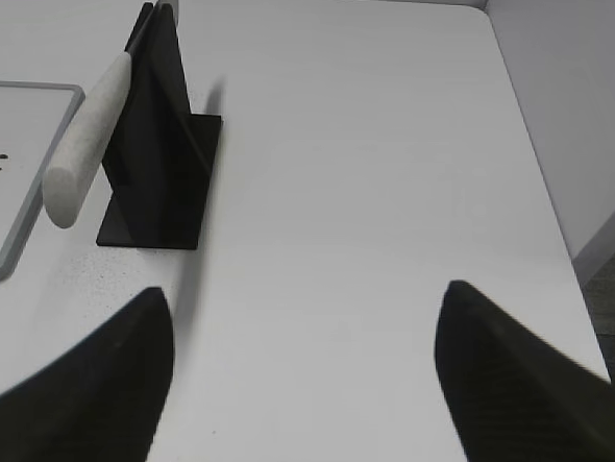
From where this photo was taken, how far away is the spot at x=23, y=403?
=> Approximately 75 millimeters
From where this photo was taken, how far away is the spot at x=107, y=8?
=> Approximately 590 millimeters
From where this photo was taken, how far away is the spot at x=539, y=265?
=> Approximately 409 millimeters
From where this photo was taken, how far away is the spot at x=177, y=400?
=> Approximately 336 millimeters
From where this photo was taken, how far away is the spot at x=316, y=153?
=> Approximately 471 millimeters
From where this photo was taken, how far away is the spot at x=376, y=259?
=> Approximately 406 millimeters
